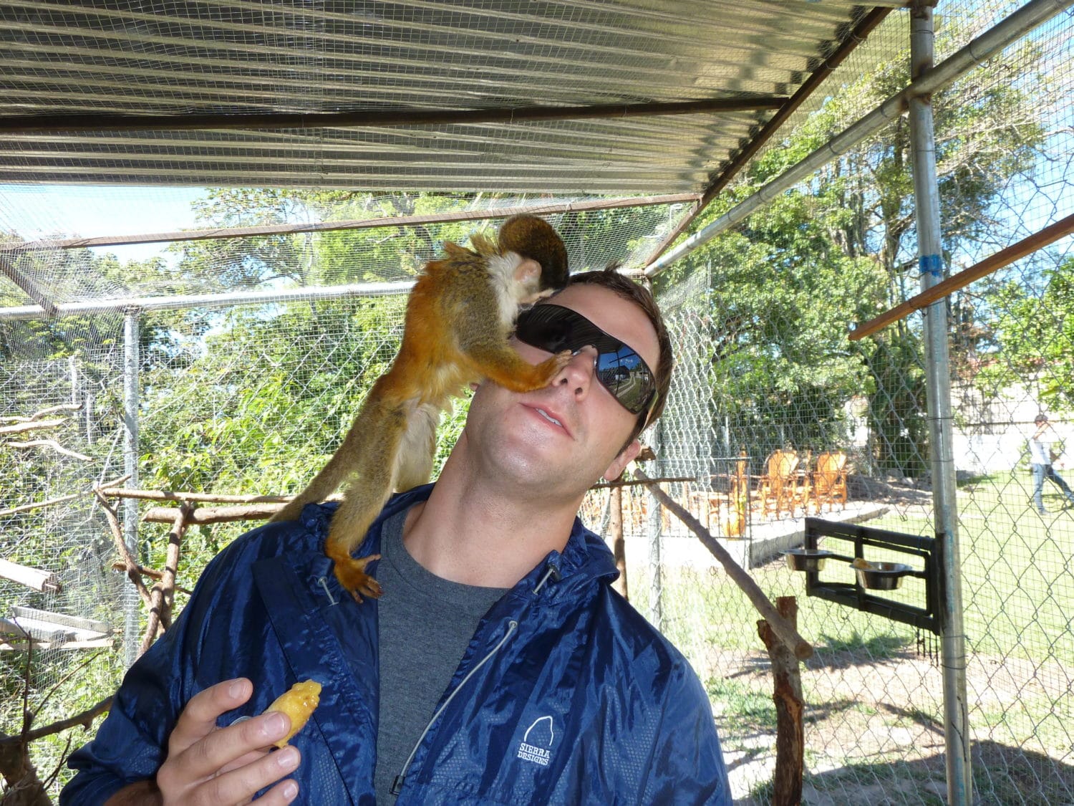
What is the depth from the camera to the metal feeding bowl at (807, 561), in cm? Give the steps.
Opposite edges: (782, 552), (830, 557)
True size across the view ≈ 15.3 cm
Size in the image = √((830 − 782)² + (557 − 552)²) = 48 px
Focal length ≈ 730 px
Distance from the camera = focal length × true size ÷ size in the image = 730 × 15.3 ÷ 48 = 232.7 cm
